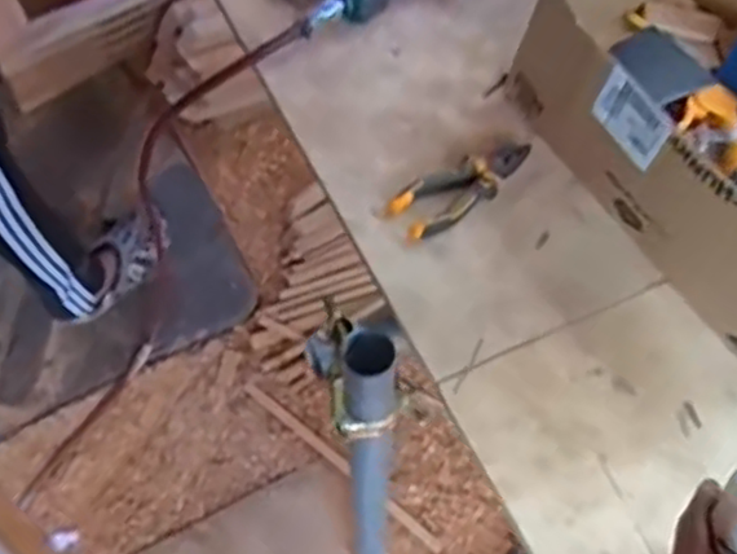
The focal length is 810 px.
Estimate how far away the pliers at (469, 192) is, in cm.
79.8
